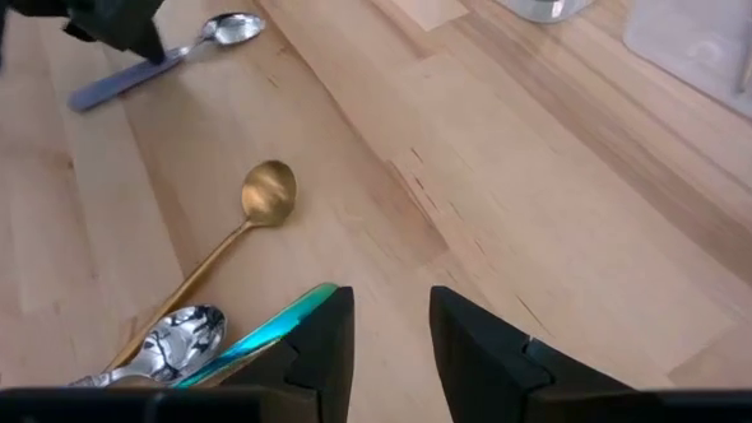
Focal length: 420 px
Question: Would packing the silver spoon seen at (232, 28) away shrink the tally of items right of the gripper in the camera's view?
Answer: no

Question: Ranking the objects by how close they appear to the image's bottom edge, closest first, does the silver spoon seen at (232, 28) rank above the gold spoon seen at (269, 184)?
Answer: no

Question: Which direction, right or left, do you sweep the silver spoon seen at (232, 28) to get it closer to the gripper, as the camera sees it?
Answer: right

